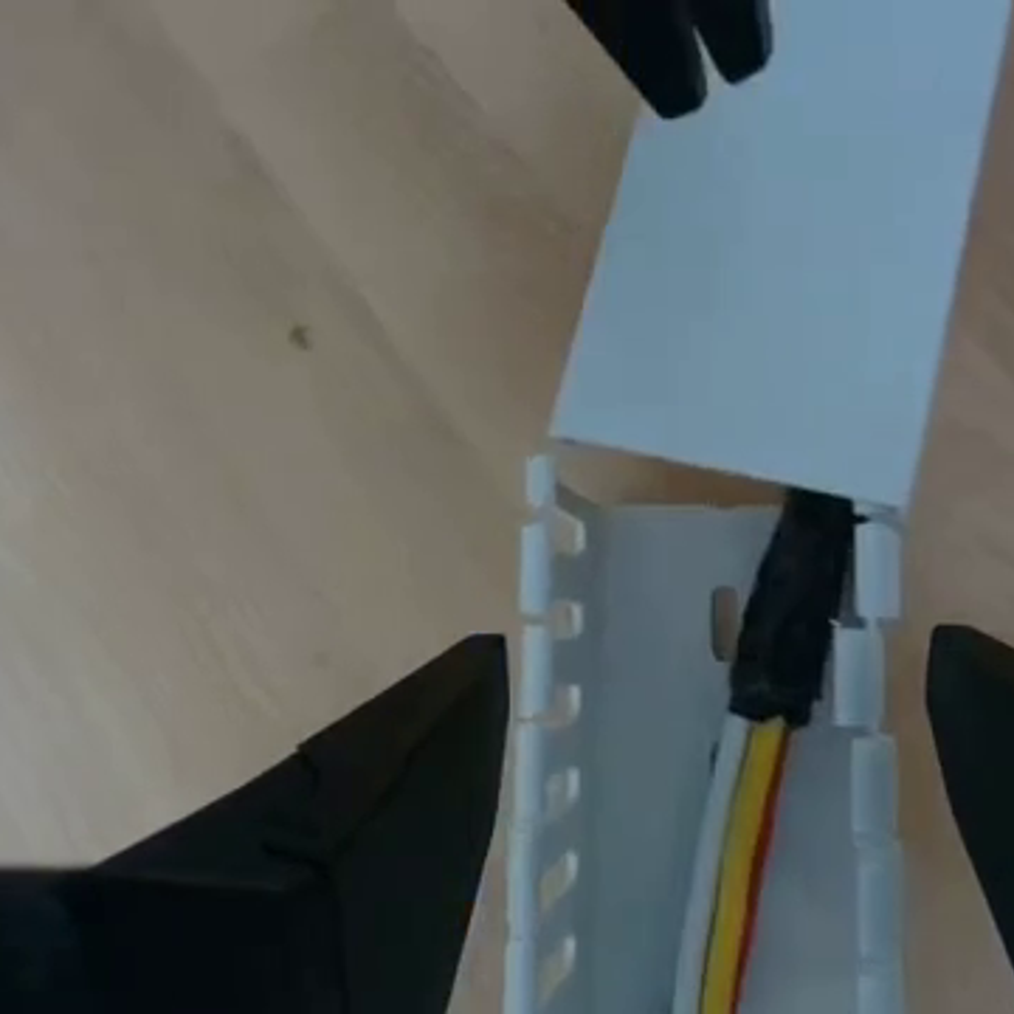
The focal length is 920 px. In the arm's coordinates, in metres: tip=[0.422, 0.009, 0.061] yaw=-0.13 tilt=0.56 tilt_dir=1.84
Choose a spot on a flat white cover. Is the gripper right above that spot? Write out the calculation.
Flat white cover: pixel (806, 257)
Where the gripper would land: (748, 673)
Error right in the image ≈ 0.013 m
Error up in the image ≈ 0.057 m
Image right, in the arm's axes = (cos(yaw), sin(yaw)) = (cos(-0.13), sin(-0.13)) = (0.992, -0.130)
Image up, in the arm's axes = (-sin(yaw), cos(yaw)) = (0.130, 0.992)
Move = error right × image right + error up × image up = 0.013 × (0.992, -0.130) + 0.057 × (0.130, 0.992) = (0.020, 0.055) m
Goal = tip + move = (0.422, 0.009) + (0.020, 0.055) = (0.442, 0.064) m
Length of the move = √(0.020² + 0.055²) = 0.059 m
Lined up (within 0.02 m)? 0.059 ≥ 0.02, so no
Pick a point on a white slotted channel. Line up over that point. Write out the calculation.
White slotted channel: pixel (694, 736)
Where the gripper would land: (748, 673)
Error right in the image ≈ -0.012 m
Error up in the image ≈ -0.012 m
Image right, in the arm's axes = (cos(yaw), sin(yaw)) = (cos(-0.13), sin(-0.13)) = (0.992, -0.130)
Image up, in the arm's axes = (-sin(yaw), cos(yaw)) = (0.130, 0.992)
Move = error right × image right + error up × image up = -0.012 × (0.992, -0.130) + (-0.012) × (0.130, 0.992) = (-0.013, -0.010) m
Goal = tip + move = (0.422, 0.009) + (-0.013, -0.010) = (0.409, -0.001) m
Length of the move = √((-0.013)² + (-0.010)²) = 0.016 m
Lined up already (within 0.02 m)? 0.016 < 0.02, so yes
